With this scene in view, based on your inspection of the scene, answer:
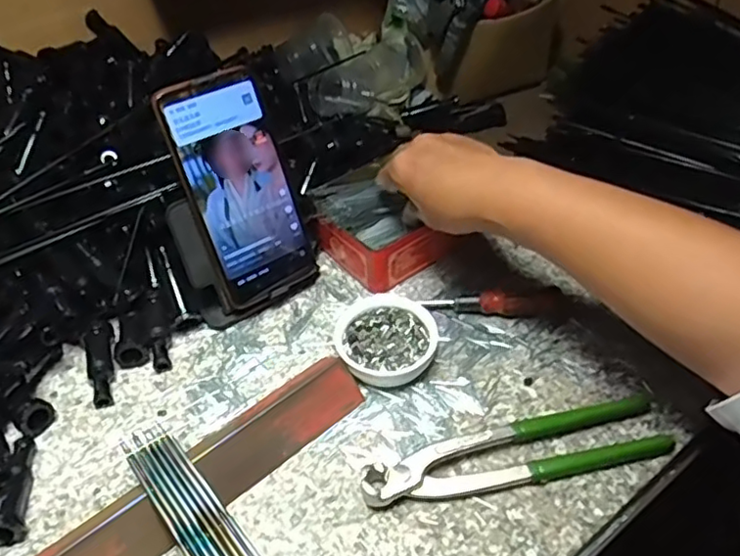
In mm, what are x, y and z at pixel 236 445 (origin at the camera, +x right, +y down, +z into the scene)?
(-85, 107, 404)

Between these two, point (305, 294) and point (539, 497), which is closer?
point (539, 497)

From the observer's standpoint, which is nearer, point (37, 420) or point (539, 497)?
point (539, 497)

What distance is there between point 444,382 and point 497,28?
1.687ft

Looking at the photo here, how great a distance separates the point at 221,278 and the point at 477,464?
228 mm

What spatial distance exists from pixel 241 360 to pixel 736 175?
487 millimetres

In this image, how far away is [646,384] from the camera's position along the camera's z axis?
0.451m

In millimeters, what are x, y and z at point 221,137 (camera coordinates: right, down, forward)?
(-107, -101, 455)

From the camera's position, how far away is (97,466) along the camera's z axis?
418 millimetres

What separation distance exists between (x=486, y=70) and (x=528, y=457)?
0.570 metres

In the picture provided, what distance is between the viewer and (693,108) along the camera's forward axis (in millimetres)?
617

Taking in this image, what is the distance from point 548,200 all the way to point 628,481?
184 mm

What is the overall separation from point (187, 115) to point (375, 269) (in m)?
0.182

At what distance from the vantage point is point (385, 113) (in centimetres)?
70.8

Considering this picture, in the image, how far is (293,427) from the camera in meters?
0.422

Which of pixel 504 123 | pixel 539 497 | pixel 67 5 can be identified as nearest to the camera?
pixel 539 497

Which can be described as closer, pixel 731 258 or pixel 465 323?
pixel 731 258

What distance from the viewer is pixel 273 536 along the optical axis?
0.380 meters

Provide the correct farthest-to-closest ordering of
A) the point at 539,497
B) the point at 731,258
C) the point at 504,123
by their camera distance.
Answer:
the point at 504,123, the point at 539,497, the point at 731,258

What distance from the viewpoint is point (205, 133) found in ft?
1.470

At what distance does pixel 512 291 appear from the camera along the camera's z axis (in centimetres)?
51.1

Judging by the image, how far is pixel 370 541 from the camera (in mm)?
375

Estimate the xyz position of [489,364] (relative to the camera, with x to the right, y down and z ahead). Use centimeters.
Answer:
(8.9, 6.4, 46.8)
